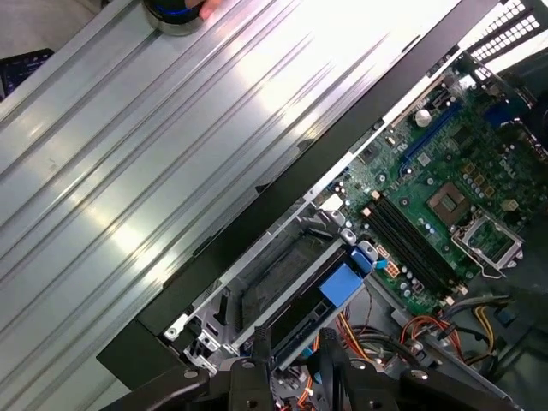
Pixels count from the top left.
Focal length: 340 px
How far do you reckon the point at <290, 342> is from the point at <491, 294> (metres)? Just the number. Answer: 0.302
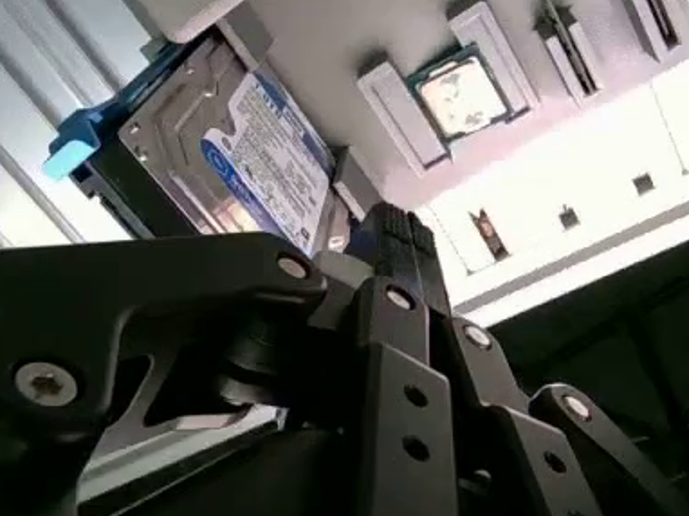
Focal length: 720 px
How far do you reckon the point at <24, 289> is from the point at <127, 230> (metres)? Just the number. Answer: 0.136
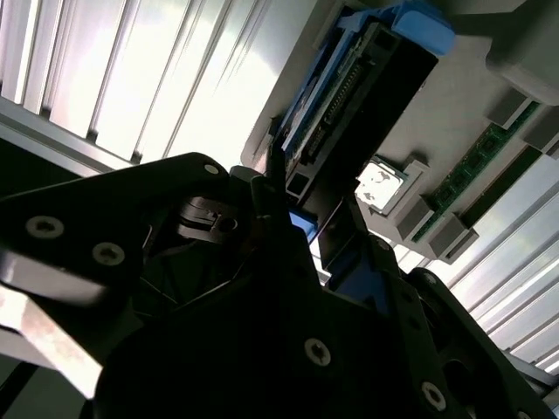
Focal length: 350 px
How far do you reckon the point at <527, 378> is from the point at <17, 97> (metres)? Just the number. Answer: 0.588
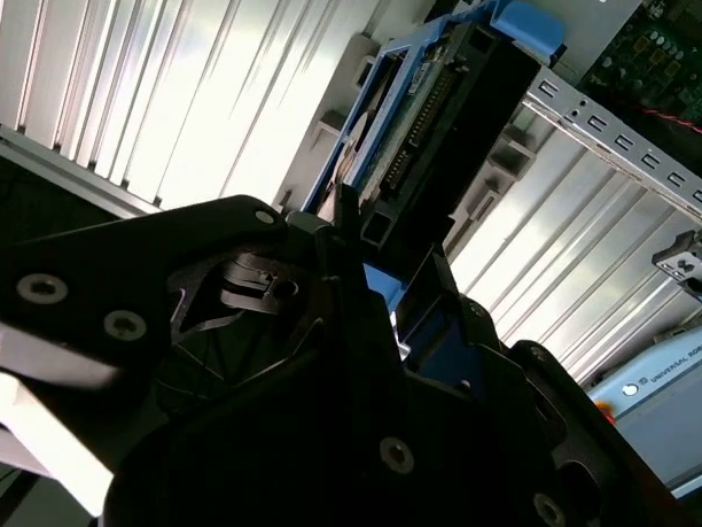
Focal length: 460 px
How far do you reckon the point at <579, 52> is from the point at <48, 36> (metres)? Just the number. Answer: 0.471
